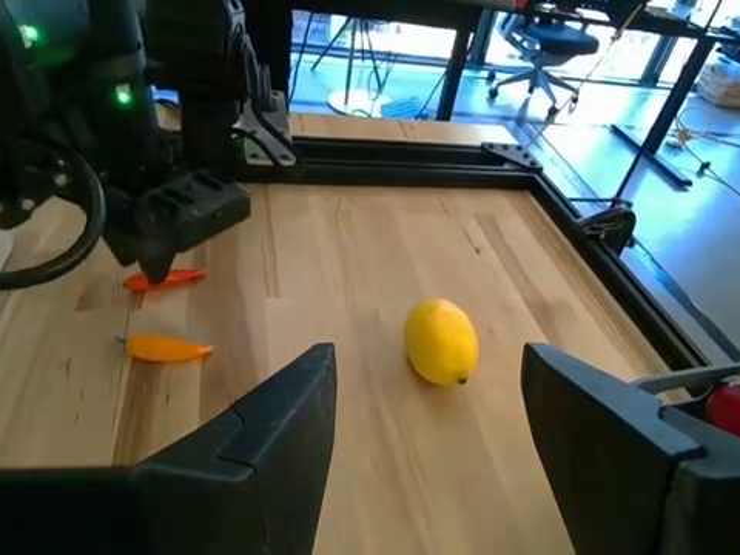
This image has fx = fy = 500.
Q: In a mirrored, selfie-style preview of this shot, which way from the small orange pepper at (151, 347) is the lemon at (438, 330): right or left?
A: Left
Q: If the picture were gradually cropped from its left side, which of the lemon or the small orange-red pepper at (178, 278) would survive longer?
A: The lemon
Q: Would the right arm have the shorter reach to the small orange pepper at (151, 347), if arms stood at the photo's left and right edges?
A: No
